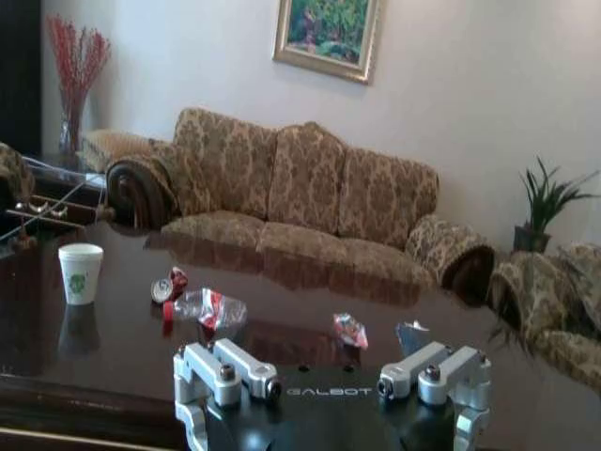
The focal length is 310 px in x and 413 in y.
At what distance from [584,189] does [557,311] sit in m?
1.94

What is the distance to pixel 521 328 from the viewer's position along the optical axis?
152.8 centimetres

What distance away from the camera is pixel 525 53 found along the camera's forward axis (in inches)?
100.14

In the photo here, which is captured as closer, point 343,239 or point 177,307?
point 177,307

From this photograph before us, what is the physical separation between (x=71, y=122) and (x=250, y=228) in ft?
5.03

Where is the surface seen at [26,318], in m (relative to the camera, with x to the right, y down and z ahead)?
(-0.568, 0.135, 0.620)

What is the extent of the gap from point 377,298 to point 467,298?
1.658 feet

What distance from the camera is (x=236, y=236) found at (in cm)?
170.3

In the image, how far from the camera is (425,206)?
2.32m

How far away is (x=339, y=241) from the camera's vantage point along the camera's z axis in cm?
212.7

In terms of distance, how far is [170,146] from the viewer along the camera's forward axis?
1.85m

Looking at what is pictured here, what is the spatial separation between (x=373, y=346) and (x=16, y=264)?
0.96 meters

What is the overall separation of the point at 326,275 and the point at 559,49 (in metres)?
2.75

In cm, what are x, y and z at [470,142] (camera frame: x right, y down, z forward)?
(143.4, -56.6, 261.5)

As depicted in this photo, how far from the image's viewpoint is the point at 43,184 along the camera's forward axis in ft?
5.52

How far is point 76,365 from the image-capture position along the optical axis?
0.54 m

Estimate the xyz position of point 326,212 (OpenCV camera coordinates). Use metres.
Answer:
(0.166, -0.098, 2.279)

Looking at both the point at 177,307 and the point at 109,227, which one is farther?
the point at 109,227

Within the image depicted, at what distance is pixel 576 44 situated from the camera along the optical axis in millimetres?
2557

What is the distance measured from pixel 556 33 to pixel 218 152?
112.47 inches

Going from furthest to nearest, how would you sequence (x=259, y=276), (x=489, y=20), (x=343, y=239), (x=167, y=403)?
1. (x=489, y=20)
2. (x=343, y=239)
3. (x=259, y=276)
4. (x=167, y=403)

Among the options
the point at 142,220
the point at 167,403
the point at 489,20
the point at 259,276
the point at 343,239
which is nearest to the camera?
the point at 167,403

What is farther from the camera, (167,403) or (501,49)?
(501,49)
